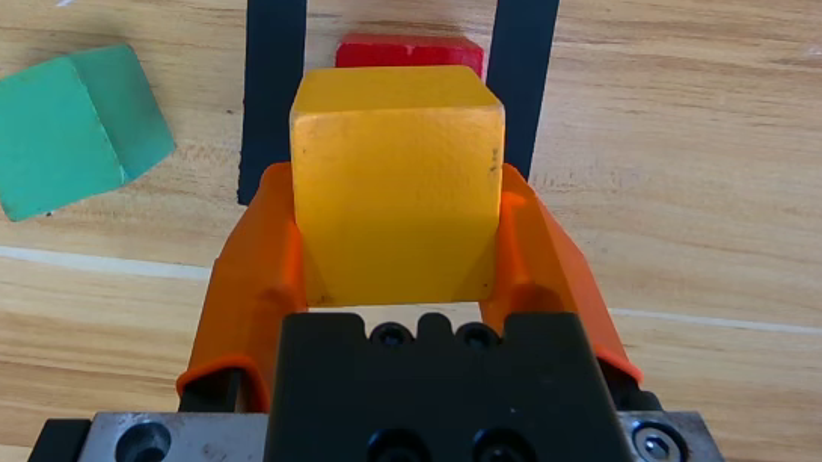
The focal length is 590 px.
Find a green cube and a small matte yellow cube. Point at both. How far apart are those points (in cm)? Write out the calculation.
Green cube: pixel (67, 130), depth ≈ 16.7 cm
Small matte yellow cube: pixel (398, 147), depth ≈ 10.8 cm
Offset in the image plane ≈ 9.1 cm
Depth offset = 16.7 - 10.8 = 5.9 cm
Distance = sqrt(offset in the image plane^2 + depth offset^2) = sqrt(9.1^2 + 5.9^2) = 10.8 cm
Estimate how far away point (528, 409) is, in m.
0.07
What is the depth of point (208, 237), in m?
0.22
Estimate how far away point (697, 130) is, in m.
0.20
